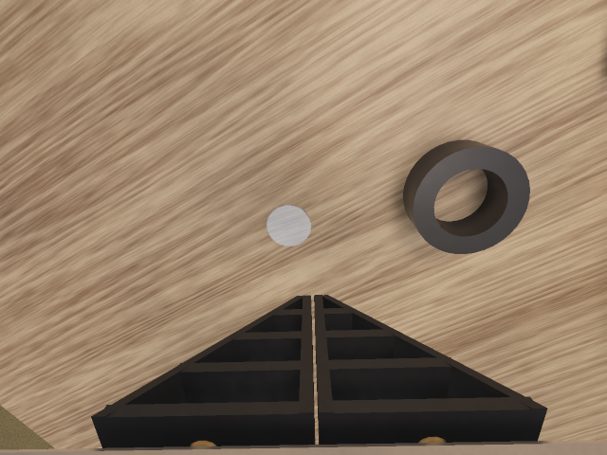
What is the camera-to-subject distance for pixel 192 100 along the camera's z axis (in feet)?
0.506

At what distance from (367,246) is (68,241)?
0.164 m

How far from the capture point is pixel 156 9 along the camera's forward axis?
14.0 cm

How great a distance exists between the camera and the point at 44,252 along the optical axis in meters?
0.188

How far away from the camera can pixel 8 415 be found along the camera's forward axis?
1484 millimetres

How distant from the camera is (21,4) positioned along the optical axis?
0.141 meters

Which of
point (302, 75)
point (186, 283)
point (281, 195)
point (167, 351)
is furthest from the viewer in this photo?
point (167, 351)

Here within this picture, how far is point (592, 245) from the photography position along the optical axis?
17.6cm

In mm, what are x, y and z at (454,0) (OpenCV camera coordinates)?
(61, -92, 136)

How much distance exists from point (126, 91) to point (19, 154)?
0.067 metres

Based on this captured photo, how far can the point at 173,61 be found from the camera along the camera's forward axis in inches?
5.83

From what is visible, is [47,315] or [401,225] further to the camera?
[47,315]

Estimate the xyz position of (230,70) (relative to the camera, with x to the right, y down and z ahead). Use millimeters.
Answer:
(-32, -70, 149)

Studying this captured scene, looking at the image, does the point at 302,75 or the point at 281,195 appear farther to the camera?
the point at 281,195

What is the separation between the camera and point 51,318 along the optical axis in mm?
206

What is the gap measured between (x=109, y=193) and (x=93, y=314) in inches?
3.21

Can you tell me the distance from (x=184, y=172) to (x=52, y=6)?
0.085m

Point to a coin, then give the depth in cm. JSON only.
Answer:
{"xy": [288, 225], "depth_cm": 17.5}
